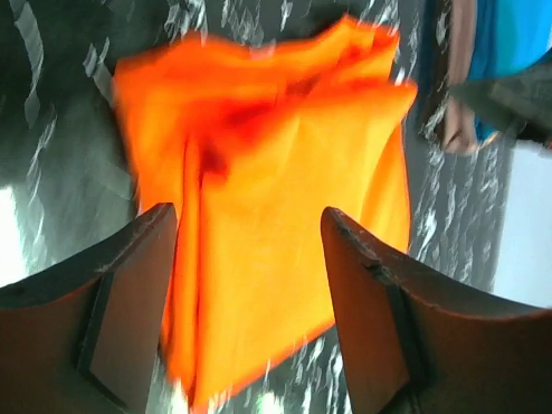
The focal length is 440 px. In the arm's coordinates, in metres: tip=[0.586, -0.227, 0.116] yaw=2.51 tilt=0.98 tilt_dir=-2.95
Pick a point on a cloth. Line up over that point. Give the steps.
Cloth: pixel (250, 140)
Spot straight below the gripper: (111, 170)
Error right in the image ≈ 0.057 m
Error up in the image ≈ 0.014 m
Image right, in the arm's axes = (cos(yaw), sin(yaw)) = (cos(2.51), sin(2.51)) = (-0.807, 0.590)
Image up, in the arm's axes = (-sin(yaw), cos(yaw)) = (-0.590, -0.807)
Move = error right * image right + error up * image up = 0.057 * (-0.807, 0.590) + 0.014 * (-0.590, -0.807) = (-0.054, 0.022) m
Goal = tip + move = (0.586, -0.227) + (-0.054, 0.022) = (0.532, -0.205) m
Length of the move = sqrt((-0.054)^2 + 0.022^2) = 0.058 m
Already lined up (within 0.02 m)? 0.058 >= 0.02, so no
